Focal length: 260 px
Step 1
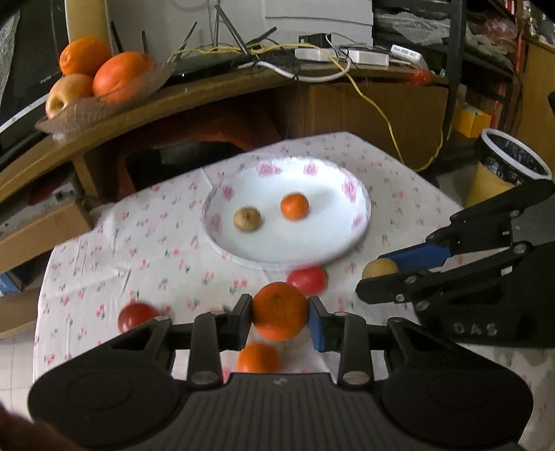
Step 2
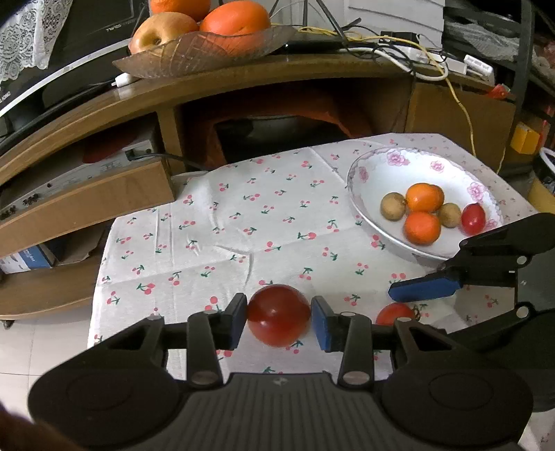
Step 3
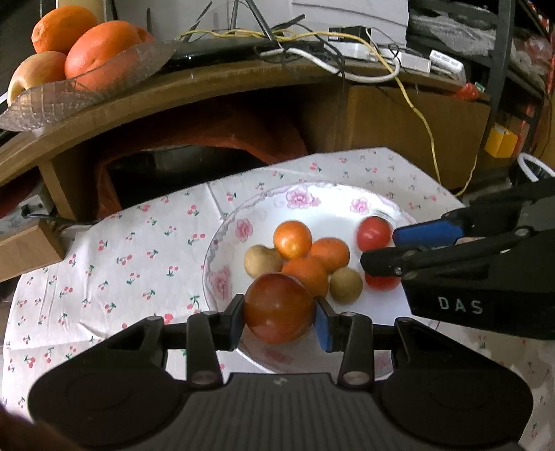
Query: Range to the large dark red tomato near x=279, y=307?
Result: 5.1 inches
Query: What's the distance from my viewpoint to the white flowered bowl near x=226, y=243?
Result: 8.0 inches
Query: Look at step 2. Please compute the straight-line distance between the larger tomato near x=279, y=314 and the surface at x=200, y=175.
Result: 9.2 inches
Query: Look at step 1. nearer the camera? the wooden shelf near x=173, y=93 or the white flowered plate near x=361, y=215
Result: the white flowered plate
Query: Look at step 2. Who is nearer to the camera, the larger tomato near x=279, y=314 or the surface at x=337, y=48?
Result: the larger tomato near x=279, y=314
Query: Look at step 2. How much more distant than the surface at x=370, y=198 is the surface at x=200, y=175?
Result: 2.1 inches
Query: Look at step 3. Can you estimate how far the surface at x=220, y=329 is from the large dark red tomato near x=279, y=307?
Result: 1.4 inches
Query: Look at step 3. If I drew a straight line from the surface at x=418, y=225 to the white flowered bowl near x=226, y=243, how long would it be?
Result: 5.7 inches
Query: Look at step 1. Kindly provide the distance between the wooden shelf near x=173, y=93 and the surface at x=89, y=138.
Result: 5.4 inches
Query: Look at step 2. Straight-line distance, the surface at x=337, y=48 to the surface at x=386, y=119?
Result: 7.1 inches
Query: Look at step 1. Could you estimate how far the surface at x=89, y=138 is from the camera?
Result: 10.0 inches
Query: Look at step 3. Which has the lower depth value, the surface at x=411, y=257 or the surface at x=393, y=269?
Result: the surface at x=411, y=257
